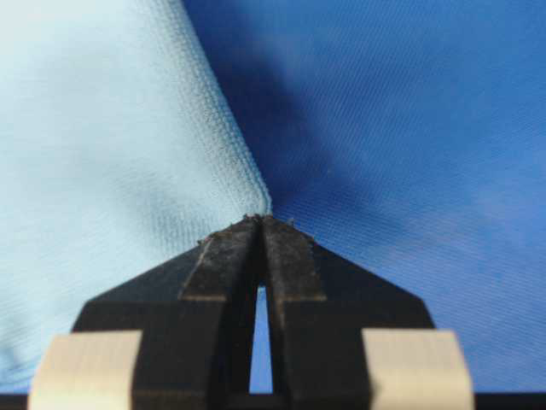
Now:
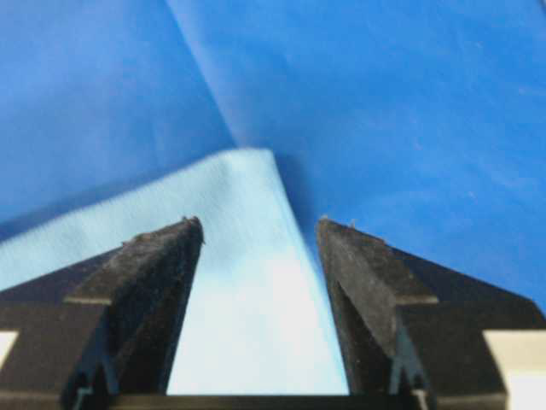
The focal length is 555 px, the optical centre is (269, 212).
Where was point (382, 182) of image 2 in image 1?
out of view
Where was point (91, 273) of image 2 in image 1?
on the gripper
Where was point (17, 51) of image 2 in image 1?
out of view
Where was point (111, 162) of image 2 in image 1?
out of view
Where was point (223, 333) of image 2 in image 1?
out of view
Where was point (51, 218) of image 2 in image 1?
out of view
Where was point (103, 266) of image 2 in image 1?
on the gripper
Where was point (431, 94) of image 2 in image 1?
out of view
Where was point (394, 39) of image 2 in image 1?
out of view
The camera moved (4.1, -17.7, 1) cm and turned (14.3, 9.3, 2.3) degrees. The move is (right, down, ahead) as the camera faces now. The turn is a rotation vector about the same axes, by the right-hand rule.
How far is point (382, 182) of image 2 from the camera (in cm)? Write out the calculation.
In image 1: out of view, so can't triangulate
Depth ≈ 24.6 cm
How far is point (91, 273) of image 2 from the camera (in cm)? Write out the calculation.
In image 1: it moves with the camera, so can't triangulate
Depth ≈ 9.9 cm
